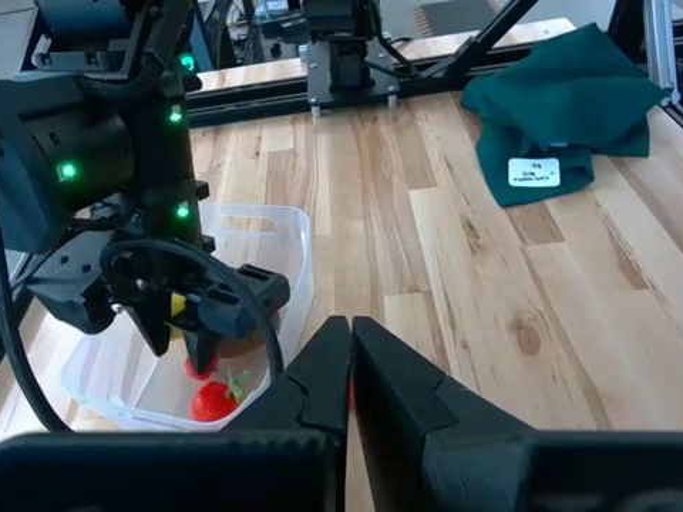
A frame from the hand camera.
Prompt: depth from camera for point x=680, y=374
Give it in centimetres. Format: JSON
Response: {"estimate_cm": 34.8}

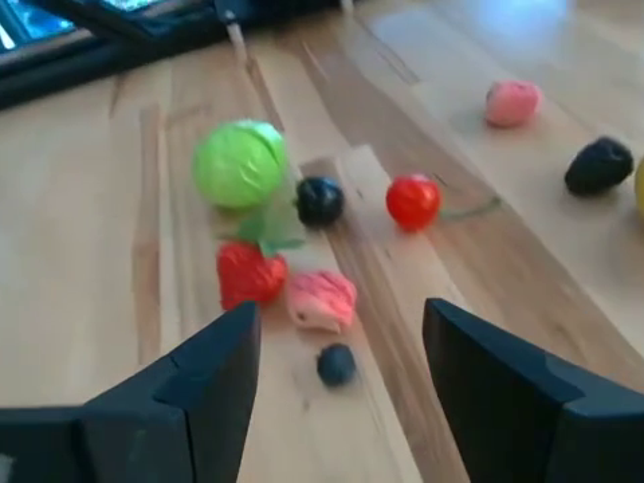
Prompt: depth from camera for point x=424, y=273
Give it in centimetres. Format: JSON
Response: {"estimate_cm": 19.3}

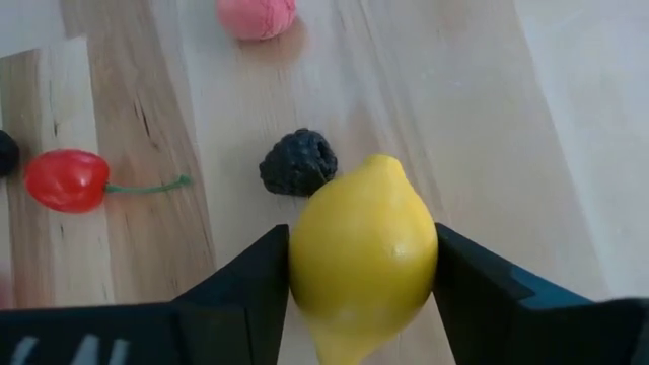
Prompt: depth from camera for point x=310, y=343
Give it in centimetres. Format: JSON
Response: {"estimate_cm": 11.7}

